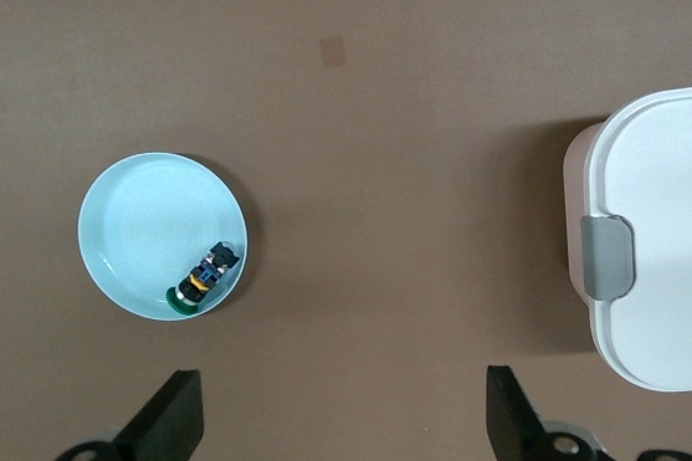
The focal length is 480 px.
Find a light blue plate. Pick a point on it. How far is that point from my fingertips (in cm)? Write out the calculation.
Where the fingertips would meet: at (347, 376), depth ≈ 16.4 cm
Light blue plate: at (157, 210), depth ≈ 53.1 cm
Ahead = object depth - fingertip depth = 53.1 - 16.4 = 36.7 cm
Right of the fingertips ≈ -23.4 cm
Down from the fingertips ≈ -4.4 cm
Straight-line distance = √(ahead² + right² + down²) = √(36.7² + (-23.4)² + (-4.4)²) = 43.7 cm
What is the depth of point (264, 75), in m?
0.506
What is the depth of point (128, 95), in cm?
51.6
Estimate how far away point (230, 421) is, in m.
0.568
